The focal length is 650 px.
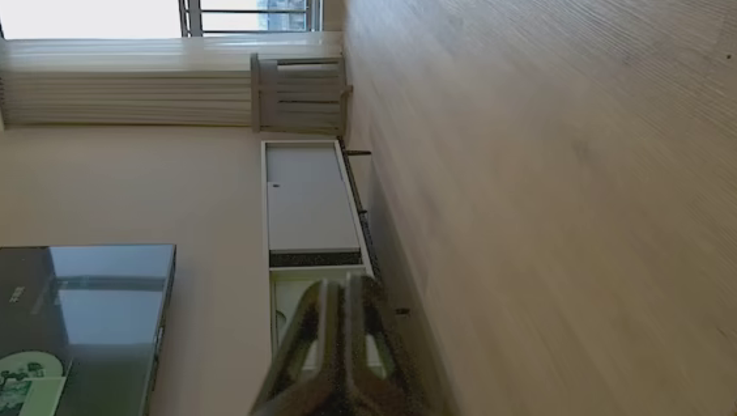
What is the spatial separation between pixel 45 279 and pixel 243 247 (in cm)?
78.4

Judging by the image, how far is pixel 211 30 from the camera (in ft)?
13.156

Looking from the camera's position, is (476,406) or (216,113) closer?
(476,406)

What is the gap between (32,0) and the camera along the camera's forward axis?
3985 mm

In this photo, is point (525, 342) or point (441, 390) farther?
point (441, 390)

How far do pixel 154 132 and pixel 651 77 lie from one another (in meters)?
3.290

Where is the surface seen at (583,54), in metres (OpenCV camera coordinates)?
(0.327, -0.234, 0.997)

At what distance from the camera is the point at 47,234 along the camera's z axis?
282.9cm

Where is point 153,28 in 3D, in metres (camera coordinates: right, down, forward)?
(-1.389, -1.158, 4.080)

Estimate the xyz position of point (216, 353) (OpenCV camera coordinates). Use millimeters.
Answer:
(-533, 511, 2249)

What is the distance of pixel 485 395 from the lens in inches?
62.05

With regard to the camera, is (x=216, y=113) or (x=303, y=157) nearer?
(x=303, y=157)

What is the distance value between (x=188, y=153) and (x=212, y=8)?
3.480ft

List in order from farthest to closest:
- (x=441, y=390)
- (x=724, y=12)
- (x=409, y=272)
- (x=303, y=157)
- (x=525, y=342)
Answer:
(x=303, y=157) → (x=409, y=272) → (x=441, y=390) → (x=525, y=342) → (x=724, y=12)

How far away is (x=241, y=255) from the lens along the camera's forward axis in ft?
8.883

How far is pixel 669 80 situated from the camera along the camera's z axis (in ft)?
2.583

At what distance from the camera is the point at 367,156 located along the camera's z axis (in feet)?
10.266

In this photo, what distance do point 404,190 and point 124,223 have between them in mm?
1371

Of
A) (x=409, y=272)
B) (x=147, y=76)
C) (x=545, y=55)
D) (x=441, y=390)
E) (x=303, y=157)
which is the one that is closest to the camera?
(x=545, y=55)

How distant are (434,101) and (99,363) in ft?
4.414

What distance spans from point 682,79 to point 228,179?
270.1 centimetres

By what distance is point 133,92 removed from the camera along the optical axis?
365.4 centimetres

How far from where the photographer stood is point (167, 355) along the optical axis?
2.232 m
